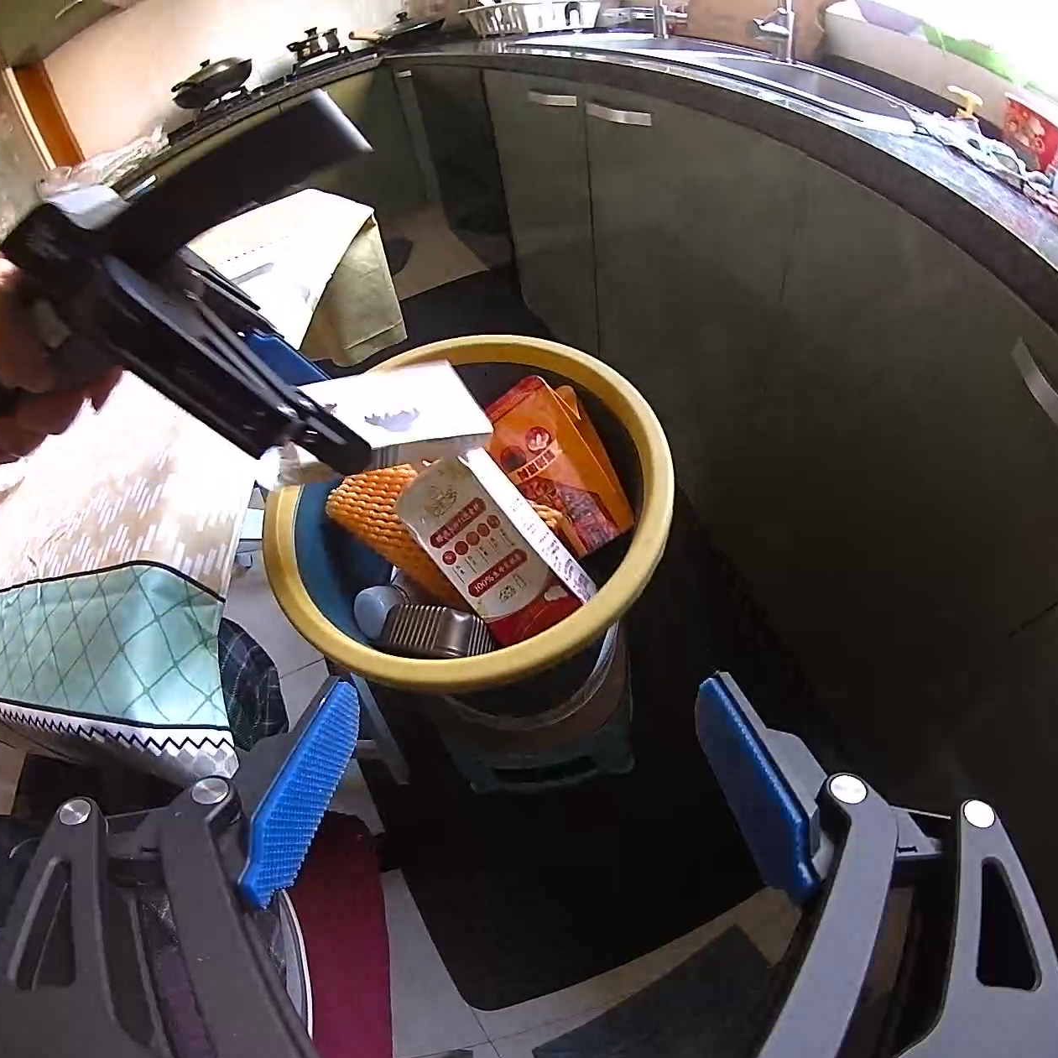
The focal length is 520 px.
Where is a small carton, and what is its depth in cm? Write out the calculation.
Pixel: (462, 509)
Endpoints: (450, 580), (535, 511)
Size in pixels = sqrt((535 - 450)^2 + (580 - 511)^2) = 109 px
Real size: about 5.7 cm
Depth = focal length * real size / size in pixels = 520 * 5.7 / 109 = 27.2 cm
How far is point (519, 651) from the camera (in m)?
0.231
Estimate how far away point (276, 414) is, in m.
0.156
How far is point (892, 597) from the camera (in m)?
0.488
